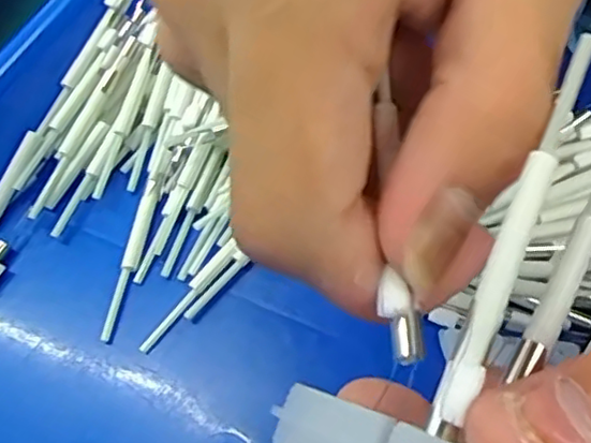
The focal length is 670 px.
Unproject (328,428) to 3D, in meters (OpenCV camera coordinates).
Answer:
(0.005, 0.028, 0.092)

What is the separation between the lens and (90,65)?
0.24 m

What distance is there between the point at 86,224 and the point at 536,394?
0.582 feet

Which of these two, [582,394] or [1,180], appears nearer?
[582,394]

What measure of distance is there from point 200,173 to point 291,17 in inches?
5.07

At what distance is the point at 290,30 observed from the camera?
98 mm

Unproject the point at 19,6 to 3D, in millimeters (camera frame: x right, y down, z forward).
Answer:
(-111, -88, 290)

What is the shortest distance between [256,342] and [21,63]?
12.2 cm

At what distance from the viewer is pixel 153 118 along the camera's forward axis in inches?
9.36

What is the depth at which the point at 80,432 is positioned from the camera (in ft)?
0.67

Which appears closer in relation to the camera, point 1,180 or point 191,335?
point 191,335

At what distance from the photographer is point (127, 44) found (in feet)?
0.80

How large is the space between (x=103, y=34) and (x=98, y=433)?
0.13 metres

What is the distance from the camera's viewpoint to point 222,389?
20.3cm

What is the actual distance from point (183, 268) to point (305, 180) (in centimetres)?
12.5

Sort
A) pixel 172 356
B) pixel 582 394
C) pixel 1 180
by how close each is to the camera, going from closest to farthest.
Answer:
pixel 582 394, pixel 172 356, pixel 1 180

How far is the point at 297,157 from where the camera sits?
99 mm

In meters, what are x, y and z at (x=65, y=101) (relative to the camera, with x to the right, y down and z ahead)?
(-0.077, -0.041, 0.241)

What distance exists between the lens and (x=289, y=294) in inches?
8.22

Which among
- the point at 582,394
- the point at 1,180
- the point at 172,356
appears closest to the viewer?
the point at 582,394

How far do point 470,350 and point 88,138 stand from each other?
0.18 meters

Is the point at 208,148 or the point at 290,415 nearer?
the point at 290,415

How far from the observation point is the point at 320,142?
9.9 centimetres
